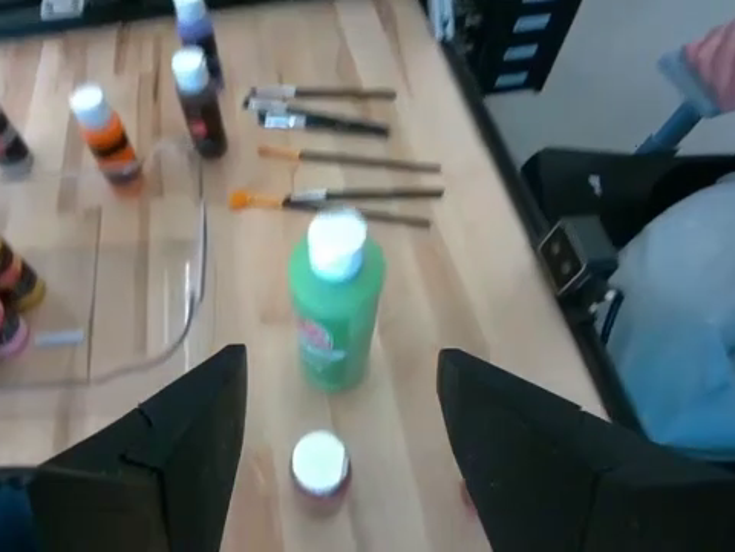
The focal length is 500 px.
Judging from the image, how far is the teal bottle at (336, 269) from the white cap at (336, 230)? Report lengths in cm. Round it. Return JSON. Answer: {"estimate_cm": 2}
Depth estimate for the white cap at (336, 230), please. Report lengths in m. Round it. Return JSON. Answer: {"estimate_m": 0.23}
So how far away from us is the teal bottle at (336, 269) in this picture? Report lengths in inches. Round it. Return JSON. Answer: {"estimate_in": 9}
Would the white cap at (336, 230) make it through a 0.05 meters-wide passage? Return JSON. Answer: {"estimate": true}
